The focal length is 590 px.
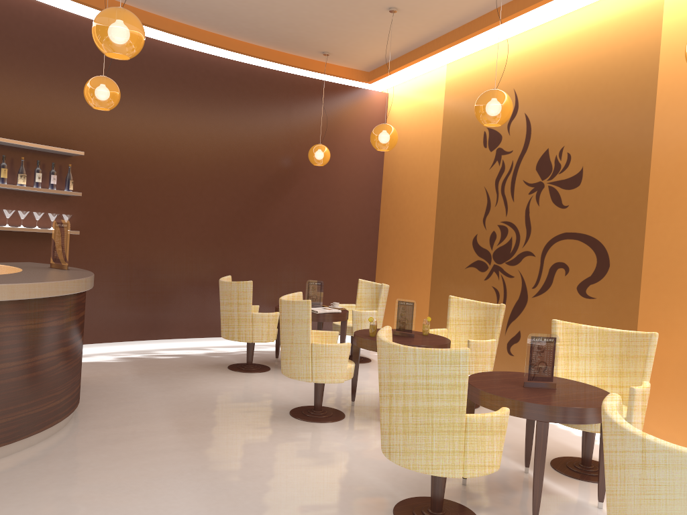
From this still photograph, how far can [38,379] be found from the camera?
3899 millimetres

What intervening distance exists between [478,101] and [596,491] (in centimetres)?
292

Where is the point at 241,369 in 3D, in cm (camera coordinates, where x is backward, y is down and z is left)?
(-656, 124, 112)

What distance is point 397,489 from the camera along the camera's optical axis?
365 centimetres

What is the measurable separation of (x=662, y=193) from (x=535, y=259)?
1.49 metres

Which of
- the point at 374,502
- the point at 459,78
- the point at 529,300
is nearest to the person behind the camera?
the point at 374,502

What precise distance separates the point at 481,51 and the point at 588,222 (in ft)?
8.89

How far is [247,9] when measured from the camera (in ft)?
21.7

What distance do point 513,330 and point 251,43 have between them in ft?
16.0

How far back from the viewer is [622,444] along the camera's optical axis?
6.00 ft

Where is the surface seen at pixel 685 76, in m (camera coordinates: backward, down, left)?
(-4.66, -1.41, -2.68)

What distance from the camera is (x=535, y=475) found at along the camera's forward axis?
10.7ft

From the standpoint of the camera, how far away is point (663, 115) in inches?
190

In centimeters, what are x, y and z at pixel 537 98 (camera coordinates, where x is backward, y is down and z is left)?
(-614, -164, -200)

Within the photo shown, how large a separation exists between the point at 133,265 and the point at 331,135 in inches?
132

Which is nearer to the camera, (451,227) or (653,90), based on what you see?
(653,90)

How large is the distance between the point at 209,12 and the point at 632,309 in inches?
213

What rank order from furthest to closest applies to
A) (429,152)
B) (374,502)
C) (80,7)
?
1. (429,152)
2. (80,7)
3. (374,502)

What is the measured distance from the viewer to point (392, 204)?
8.76 meters

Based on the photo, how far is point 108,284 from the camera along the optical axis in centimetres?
704

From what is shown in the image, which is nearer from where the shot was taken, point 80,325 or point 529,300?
point 80,325

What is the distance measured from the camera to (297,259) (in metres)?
8.52

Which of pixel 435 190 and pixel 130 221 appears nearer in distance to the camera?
pixel 130 221
